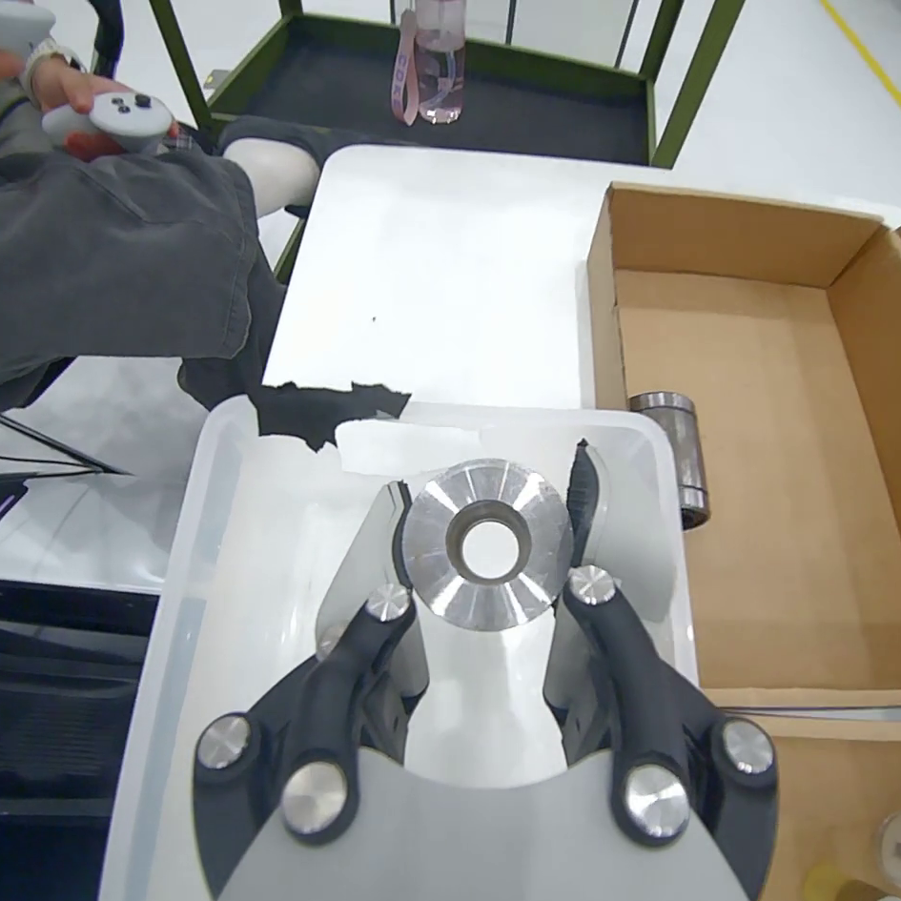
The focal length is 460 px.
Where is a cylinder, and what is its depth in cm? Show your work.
Pixel: (671, 410)
Edges: (655, 392), (710, 515)
Apparent size = √((710 - 655)² + (515 - 392)²) = 135 px
Real size ≈ 7.4 cm
Depth = focal length · real size / apparent size = 460 · 7.4 / 135 = 25.2 cm
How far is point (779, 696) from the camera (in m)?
0.19
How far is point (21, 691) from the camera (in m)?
0.45
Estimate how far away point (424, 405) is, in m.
0.19
